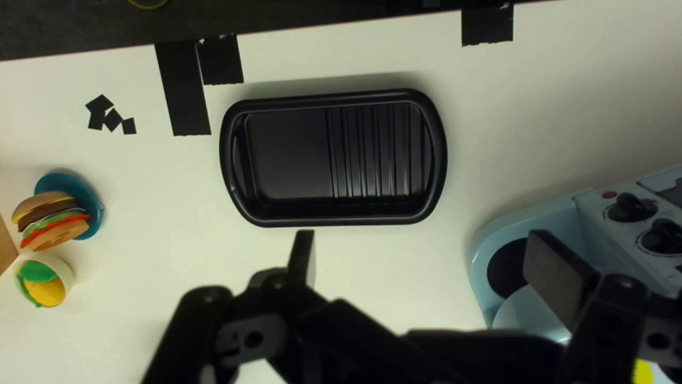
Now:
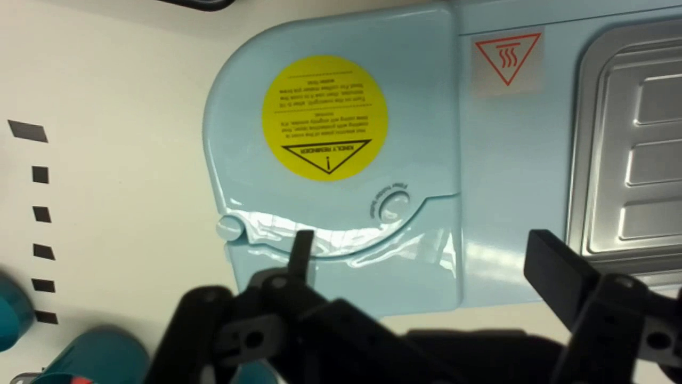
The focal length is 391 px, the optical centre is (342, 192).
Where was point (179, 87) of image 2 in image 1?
[391, 269]
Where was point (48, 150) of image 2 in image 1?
hidden
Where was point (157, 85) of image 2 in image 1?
[374, 271]
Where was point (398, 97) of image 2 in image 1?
hidden
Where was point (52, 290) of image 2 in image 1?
out of view
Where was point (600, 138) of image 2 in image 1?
out of view
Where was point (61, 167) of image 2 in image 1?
hidden
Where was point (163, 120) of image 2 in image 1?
[382, 294]
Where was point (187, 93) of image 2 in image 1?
[397, 272]
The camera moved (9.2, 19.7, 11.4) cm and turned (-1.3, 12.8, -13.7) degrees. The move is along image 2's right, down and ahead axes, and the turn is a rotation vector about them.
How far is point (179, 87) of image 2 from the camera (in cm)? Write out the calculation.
Same point in image 1: (391, 269)
Lens distortion: small
Corrected for the turn = (391, 269) rotated by (1.3, -12.8, 13.7) degrees = (285, 259)
Disparity in y = 259 - 87 = 172 px
Pixels from centre = 259 - 192 = 67 px
Depth = (focal length * move down - pixels from centre * move ahead) / disparity = (391 * 19.7 - 67 * 11.4) / 172 = (7702.7 - 763.8) / 172 = 6938.9 / 172 = 40.3 cm
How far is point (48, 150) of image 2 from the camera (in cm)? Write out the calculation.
Same point in image 1: hidden, so can't triangulate
Depth ~ 42.7 cm
